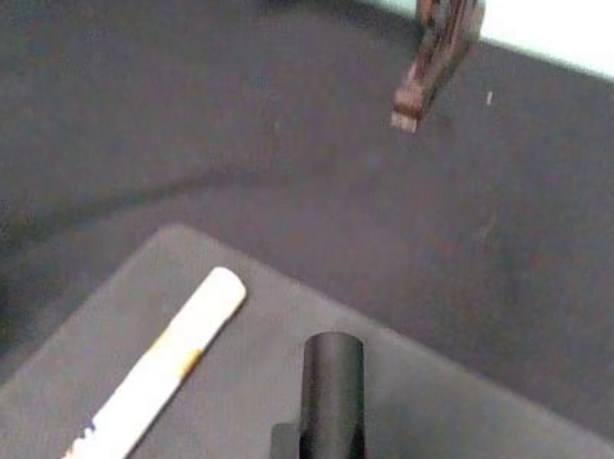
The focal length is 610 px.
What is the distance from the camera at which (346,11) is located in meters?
0.374

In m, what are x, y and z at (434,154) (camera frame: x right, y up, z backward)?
(0.061, 0.036, -0.293)

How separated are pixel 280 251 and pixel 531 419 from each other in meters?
0.115

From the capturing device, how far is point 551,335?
0.755ft

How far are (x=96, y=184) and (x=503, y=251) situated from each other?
183mm

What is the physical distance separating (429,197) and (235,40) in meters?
0.156

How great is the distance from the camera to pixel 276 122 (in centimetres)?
30.7

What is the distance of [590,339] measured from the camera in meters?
0.229

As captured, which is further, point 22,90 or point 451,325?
point 22,90

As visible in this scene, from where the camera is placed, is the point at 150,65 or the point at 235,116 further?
the point at 150,65

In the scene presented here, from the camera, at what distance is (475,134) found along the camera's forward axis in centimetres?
30.3

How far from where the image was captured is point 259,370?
0.218m

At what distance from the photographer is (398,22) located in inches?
14.46

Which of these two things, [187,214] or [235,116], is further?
[235,116]

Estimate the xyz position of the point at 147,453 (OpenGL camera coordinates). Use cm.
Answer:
(-5.3, -7.4, -19.7)

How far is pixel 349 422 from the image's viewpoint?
0.515ft

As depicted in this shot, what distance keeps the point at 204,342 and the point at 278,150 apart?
0.110 m

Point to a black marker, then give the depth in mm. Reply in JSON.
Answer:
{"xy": [333, 412], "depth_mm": 158}
